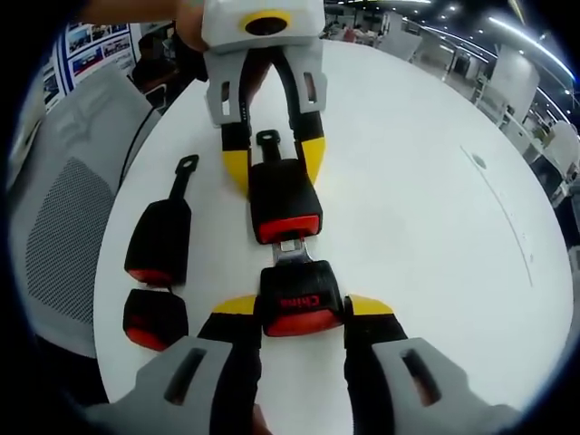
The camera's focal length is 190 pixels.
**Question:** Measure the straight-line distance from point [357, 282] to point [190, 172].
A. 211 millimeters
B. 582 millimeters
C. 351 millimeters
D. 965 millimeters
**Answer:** A.

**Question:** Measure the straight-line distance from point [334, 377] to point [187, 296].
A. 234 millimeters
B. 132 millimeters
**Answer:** B.

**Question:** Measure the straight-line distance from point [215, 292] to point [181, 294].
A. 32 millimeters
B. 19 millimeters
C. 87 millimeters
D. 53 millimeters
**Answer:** A.

